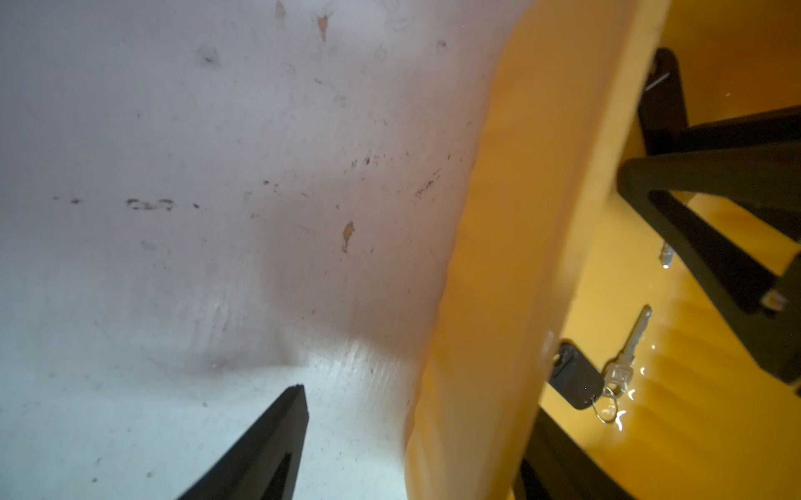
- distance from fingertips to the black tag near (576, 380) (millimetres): 105
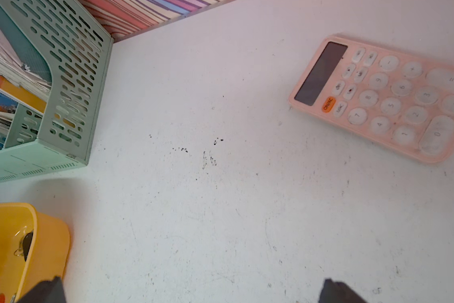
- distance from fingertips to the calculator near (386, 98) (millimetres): 254
